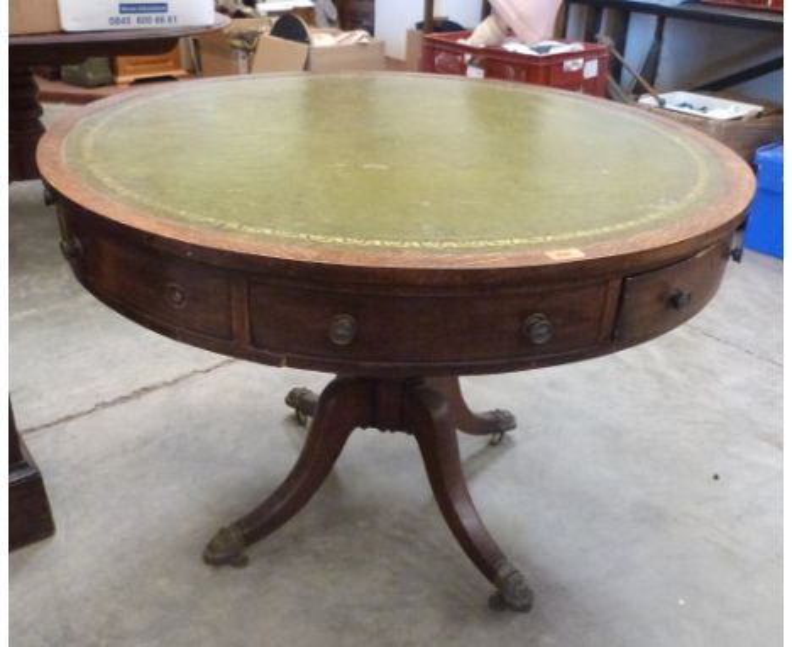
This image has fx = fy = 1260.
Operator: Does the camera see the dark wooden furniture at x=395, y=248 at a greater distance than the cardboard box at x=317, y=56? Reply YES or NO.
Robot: NO.
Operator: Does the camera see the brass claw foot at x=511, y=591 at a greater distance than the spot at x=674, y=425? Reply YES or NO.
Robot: NO.
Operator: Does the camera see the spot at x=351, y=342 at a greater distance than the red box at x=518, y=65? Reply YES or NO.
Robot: NO.
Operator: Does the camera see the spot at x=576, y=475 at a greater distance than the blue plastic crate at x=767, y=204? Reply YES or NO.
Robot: NO.
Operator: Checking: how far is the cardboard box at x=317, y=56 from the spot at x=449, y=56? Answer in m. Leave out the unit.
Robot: 0.57
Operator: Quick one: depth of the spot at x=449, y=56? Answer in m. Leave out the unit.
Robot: 3.66
